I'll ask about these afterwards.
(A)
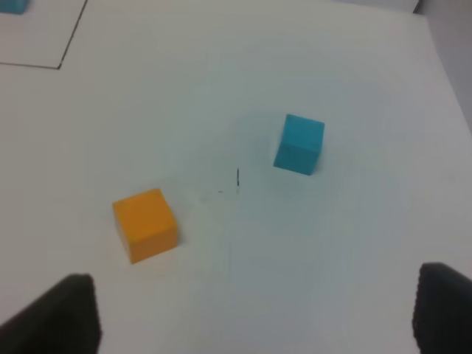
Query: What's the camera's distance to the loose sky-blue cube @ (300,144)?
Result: Approx. 43.4 cm
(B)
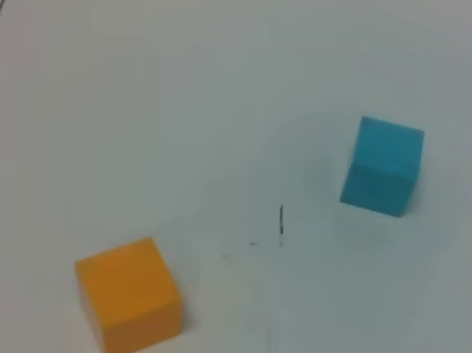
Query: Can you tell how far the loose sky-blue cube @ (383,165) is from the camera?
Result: Approx. 43.1 cm
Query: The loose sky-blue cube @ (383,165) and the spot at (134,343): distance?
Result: Approx. 17.7 cm
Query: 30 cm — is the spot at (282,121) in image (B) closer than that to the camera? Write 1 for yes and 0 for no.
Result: 0
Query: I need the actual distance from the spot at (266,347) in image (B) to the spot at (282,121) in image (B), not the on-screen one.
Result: Approx. 17.9 cm
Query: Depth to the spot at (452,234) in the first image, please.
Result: Approx. 43.5 cm
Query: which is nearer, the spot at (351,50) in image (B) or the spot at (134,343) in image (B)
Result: The spot at (134,343) in image (B)
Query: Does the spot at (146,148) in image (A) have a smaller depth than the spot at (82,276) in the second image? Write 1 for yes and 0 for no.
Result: 0
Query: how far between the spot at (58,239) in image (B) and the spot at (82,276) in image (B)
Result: Approx. 6.9 cm
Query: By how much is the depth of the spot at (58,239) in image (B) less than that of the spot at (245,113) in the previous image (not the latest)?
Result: 8.6 cm
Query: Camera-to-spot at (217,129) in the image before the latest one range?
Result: Approx. 49.0 cm
